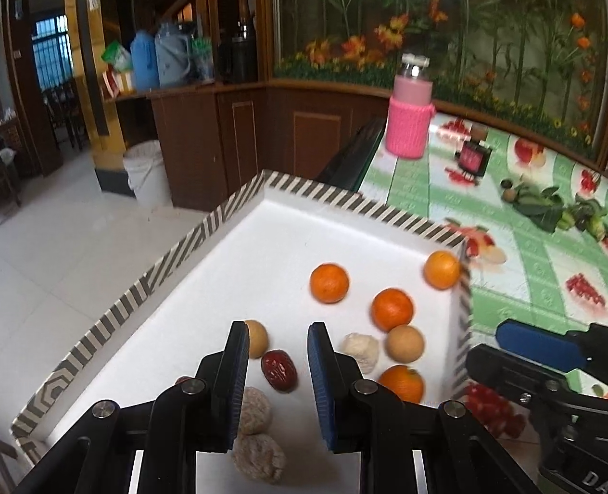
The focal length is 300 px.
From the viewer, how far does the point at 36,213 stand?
5.533ft

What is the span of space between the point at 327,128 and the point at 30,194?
2.887m

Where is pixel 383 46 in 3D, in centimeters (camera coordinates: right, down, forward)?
(36.3, -86.9, 104.7)

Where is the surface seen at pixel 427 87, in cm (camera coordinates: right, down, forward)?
(21.3, -26.9, 41.9)

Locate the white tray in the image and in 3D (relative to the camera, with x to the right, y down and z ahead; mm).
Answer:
[165,270], at (-102, 16, 202)

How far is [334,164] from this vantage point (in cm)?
47.2

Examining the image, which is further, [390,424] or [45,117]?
[45,117]

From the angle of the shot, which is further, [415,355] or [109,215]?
[109,215]

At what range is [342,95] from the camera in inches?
47.16

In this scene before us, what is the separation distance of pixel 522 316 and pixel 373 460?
279 mm

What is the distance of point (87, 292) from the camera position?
3.723 ft

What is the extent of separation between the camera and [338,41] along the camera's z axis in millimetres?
1098

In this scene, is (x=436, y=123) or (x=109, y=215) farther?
(x=109, y=215)

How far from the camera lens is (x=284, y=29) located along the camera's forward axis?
1137 millimetres

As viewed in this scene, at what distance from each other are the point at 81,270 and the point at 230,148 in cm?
102.4

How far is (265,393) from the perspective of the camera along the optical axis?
16.8cm

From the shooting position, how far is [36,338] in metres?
0.887

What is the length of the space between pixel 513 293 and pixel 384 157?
1.064 ft
